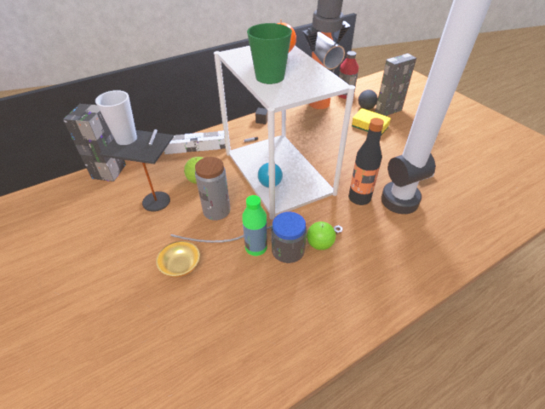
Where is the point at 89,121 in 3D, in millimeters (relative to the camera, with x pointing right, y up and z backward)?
(-440, 200, -873)

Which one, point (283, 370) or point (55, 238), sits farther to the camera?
point (55, 238)

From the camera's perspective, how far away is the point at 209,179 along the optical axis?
0.804 meters

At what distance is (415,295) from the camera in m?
0.750

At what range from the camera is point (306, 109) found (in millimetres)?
1266

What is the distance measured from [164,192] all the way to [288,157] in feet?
1.189

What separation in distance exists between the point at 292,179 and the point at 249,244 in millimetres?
270

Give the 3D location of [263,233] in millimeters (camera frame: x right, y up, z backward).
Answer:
(-19, -63, -781)

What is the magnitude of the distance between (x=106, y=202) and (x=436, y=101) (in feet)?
2.680

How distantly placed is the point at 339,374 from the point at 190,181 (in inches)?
23.38

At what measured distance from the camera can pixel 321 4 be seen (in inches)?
36.79

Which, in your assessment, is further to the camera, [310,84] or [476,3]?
[310,84]

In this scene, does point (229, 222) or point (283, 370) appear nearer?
point (283, 370)

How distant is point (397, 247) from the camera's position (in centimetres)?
83.8

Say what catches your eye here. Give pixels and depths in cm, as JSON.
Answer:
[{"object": "box", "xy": [196, 142], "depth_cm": 107.8}, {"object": "ball", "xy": [367, 99], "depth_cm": 121.3}, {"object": "bottle", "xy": [255, 227], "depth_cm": 75.3}]

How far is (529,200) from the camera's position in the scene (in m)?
0.942

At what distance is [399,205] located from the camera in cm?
88.9

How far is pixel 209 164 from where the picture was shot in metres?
0.816
